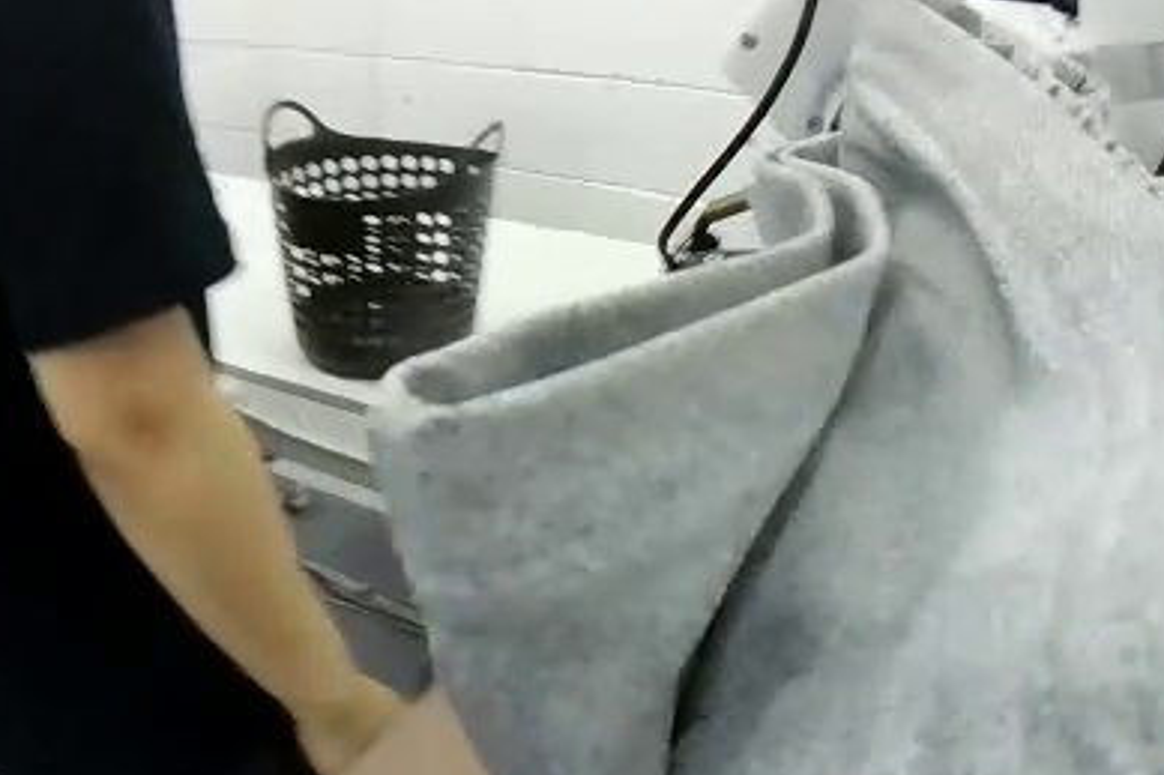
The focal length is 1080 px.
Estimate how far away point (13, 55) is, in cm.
41.9
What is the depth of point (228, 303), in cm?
119.7
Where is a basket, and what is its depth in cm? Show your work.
Pixel: (384, 219)
Edge pixels: (358, 379), (383, 141)
Apparent span = sqrt((383 - 358)**2 + (379 - 141)**2) = 239 px
Actual span ~ 23.7 cm
Depth = focal length * actual span / apparent span = 1080 * 23.7 / 239 = 107.1 cm
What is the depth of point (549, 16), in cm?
179.1
